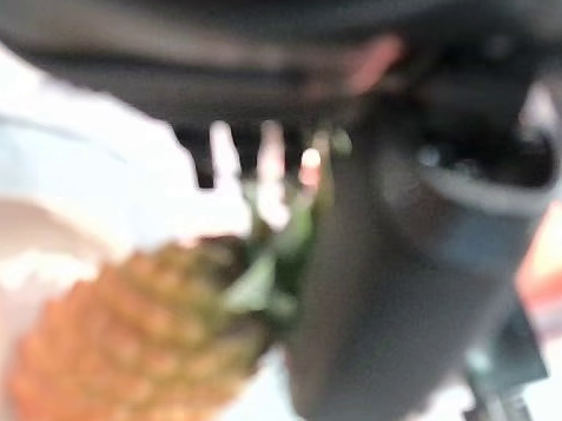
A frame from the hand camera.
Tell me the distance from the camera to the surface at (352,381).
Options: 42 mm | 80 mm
80 mm
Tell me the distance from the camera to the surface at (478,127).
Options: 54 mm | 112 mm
54 mm
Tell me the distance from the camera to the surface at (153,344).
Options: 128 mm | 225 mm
128 mm
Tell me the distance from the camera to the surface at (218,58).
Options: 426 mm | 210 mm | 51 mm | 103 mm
51 mm
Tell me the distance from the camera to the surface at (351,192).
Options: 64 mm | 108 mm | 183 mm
64 mm
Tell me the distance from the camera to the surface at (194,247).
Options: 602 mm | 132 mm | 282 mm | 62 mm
132 mm
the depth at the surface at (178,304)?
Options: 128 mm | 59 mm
128 mm
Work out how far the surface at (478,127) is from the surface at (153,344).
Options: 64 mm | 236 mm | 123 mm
123 mm
